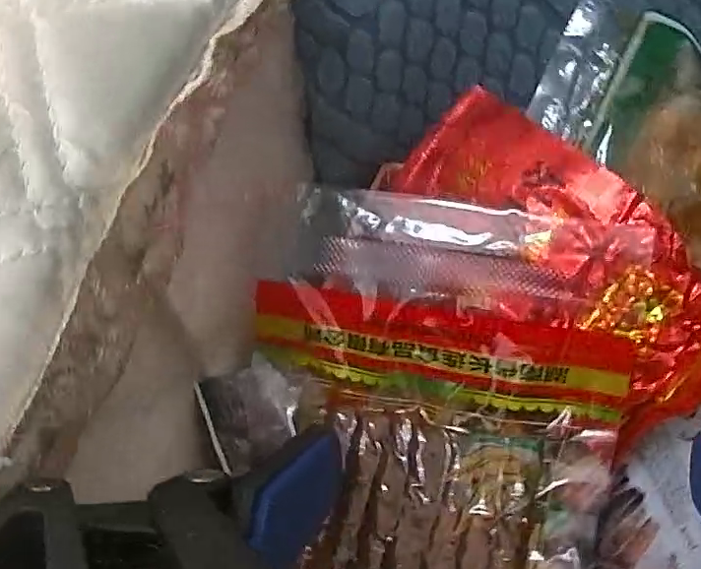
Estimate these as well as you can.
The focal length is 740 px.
Find the distance between the crinkled red foil packet near x=569, y=231 and the camera. (in millimeters)

171

How much distance lies between the crinkled red foil packet near x=569, y=231 and the spot at x=600, y=247, point to point (millimeters)?

8

Is the spot at x=79, y=143 farther from the camera than the spot at x=218, y=73, or is it the other way around?

spot at x=218, y=73

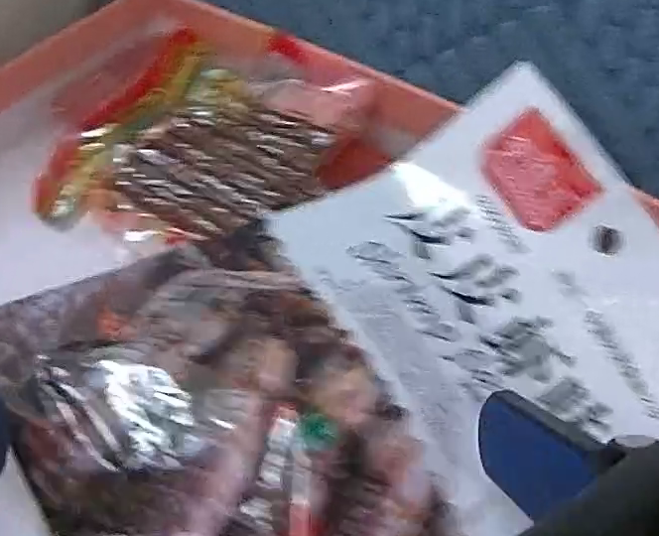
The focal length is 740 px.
Find the distance between the shrimp snack bag near x=331, y=363 and the camera. (in millimeters)

180

How much distance lies between the spot at x=50, y=298 and the shrimp snack bag near x=331, y=363, point to point (millimeters)?

77

Is the spot at x=267, y=459 farther from the camera than the spot at x=94, y=199, or is it the other way around?

spot at x=94, y=199

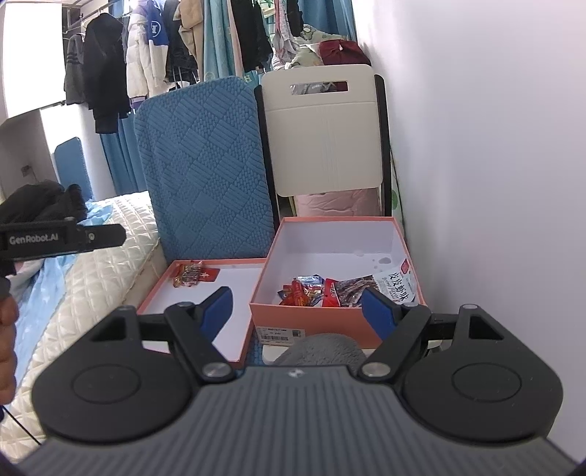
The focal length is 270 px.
Find the distance between the shallow pink lid near x=154, y=297 and the camera. (in millimeters)

644

How much distance lies between the shallow pink lid near x=154, y=297 and the deep salmon-pink box near x=311, y=320, point to point (millimeters)?

466

Is the spot at x=476, y=260 farther from the camera than the deep salmon-pink box near x=311, y=320, or is it the other way around?

spot at x=476, y=260

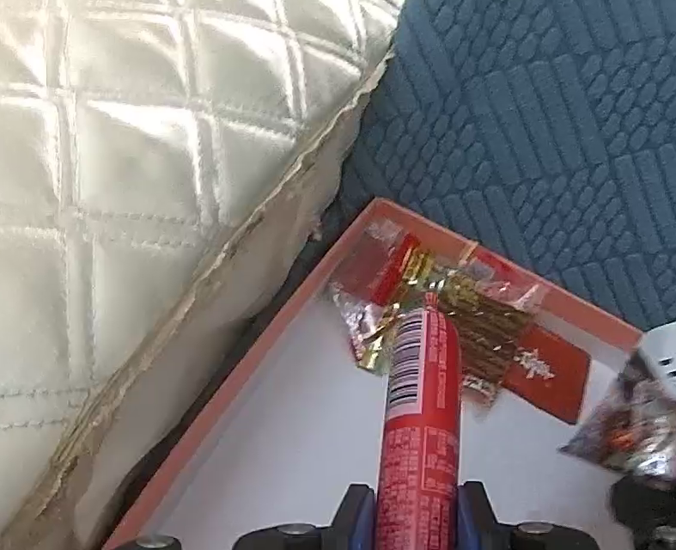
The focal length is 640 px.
Find the distance between the red sausage stick near x=418, y=446 and the camera. (in millimeters)

149

How much distance lies between the red sausage stick near x=418, y=446 and the orange-rimmed box near x=212, y=412, point to point (millimeters)?

129

Is the spot at x=563, y=100 farther from the camera than the spot at x=175, y=19, or is it the other way around?

spot at x=563, y=100

